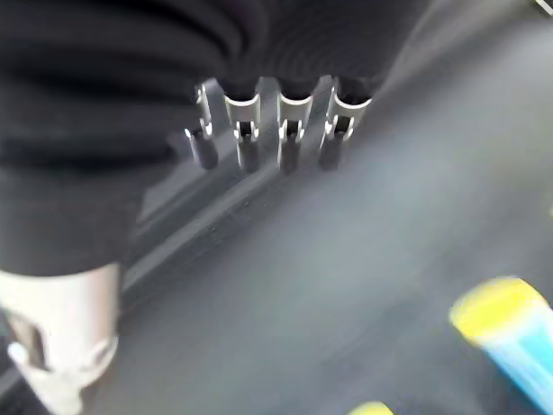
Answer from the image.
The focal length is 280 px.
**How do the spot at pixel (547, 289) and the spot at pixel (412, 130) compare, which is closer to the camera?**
the spot at pixel (547, 289)

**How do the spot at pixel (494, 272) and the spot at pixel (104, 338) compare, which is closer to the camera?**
the spot at pixel (104, 338)

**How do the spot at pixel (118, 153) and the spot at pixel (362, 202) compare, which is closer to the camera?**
the spot at pixel (118, 153)

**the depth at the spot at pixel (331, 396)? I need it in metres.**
0.369 m

